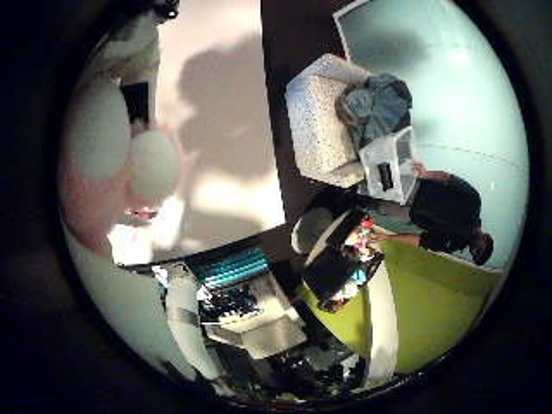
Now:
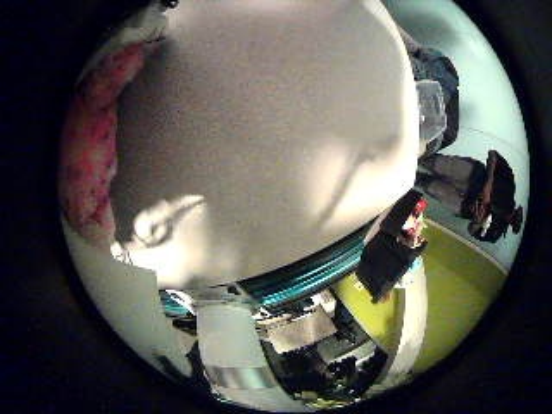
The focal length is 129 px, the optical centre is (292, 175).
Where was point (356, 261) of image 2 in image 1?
[264, 266]
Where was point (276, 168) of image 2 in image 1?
[187, 217]
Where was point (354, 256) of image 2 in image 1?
[260, 261]
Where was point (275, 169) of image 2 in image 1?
[186, 218]
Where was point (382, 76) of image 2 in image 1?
[231, 174]
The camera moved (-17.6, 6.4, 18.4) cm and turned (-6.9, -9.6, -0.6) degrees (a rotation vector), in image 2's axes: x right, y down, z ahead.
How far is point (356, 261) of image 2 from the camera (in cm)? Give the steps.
Match in image 1: (264, 266)
Lens distortion: too large to triangulate
Depth ≈ 24.4 cm
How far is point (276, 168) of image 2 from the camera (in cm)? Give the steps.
Match in image 1: (187, 217)
Lens distortion: too large to triangulate
Depth ≈ 8.0 cm
